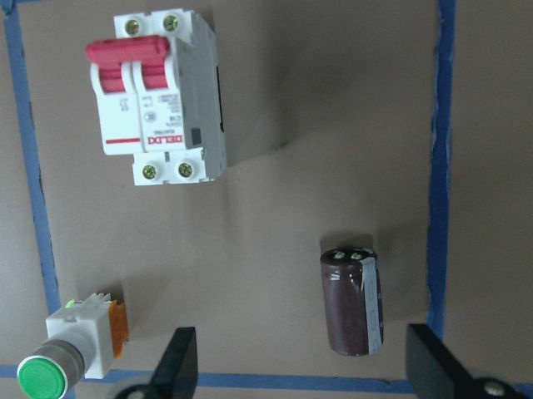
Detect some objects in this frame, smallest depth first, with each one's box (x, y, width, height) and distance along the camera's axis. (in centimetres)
- white circuit breaker: [86, 9, 141, 176], 14.7 cm
- green push button switch: [17, 358, 49, 41], 19.1 cm
- brown cylindrical capacitor: [321, 247, 63, 109], 19.5 cm

